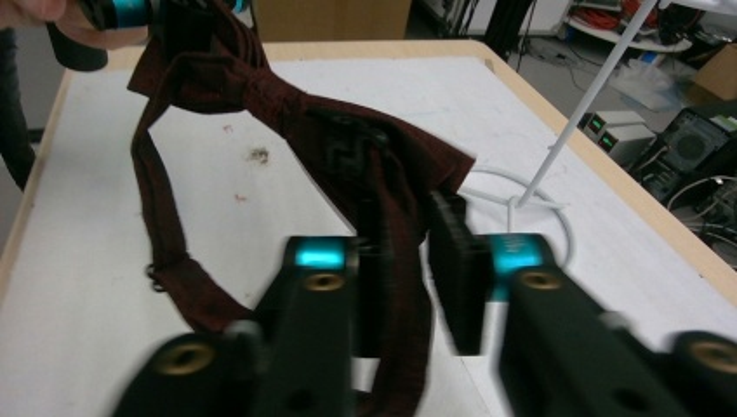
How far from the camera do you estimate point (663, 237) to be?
1.175 ft

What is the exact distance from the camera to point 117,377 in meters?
0.21

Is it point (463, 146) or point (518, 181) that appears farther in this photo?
point (463, 146)

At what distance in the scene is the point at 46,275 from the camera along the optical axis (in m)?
0.24

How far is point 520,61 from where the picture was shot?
7.038 feet

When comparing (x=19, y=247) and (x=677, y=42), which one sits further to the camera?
(x=677, y=42)

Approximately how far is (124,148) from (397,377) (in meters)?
0.35

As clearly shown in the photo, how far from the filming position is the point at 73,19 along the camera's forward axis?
0.17 m

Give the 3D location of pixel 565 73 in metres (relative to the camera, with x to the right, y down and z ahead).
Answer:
(1.121, -0.761, 2.134)

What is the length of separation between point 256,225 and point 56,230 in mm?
139

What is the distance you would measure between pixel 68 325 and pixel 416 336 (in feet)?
0.79

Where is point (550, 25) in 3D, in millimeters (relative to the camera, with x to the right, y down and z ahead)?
(1104, -1110, 2280)

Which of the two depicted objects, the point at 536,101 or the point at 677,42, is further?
the point at 677,42

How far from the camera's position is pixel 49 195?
0.29 metres

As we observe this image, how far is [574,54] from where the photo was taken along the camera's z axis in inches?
92.24

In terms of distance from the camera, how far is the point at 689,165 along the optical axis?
4.072 ft

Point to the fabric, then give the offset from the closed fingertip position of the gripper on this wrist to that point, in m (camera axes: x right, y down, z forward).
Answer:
(261, 96), offset (-0.038, -0.037, -0.009)

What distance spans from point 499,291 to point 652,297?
0.31 m
